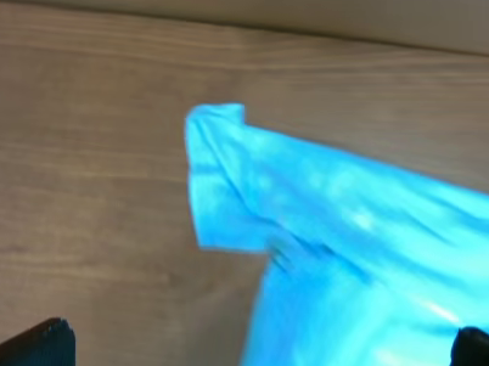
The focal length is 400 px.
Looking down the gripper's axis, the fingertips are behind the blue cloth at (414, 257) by 23 cm.
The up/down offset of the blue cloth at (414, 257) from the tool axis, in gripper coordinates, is 13 cm down.
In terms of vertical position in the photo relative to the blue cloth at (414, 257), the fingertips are further down.
